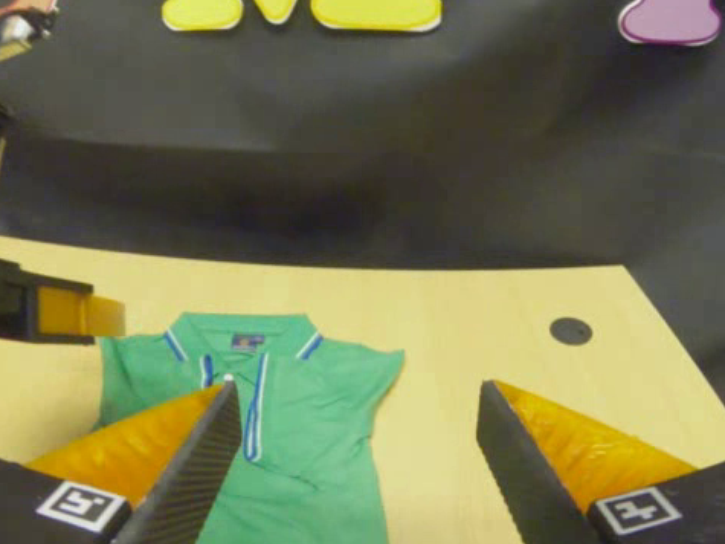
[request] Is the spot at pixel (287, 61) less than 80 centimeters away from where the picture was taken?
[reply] Yes
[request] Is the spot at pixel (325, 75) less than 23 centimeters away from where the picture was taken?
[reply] No
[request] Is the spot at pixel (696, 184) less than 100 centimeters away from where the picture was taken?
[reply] Yes
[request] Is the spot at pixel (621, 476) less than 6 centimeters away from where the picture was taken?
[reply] No
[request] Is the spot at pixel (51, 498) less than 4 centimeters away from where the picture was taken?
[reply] No
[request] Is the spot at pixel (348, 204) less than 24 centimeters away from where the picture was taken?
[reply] No
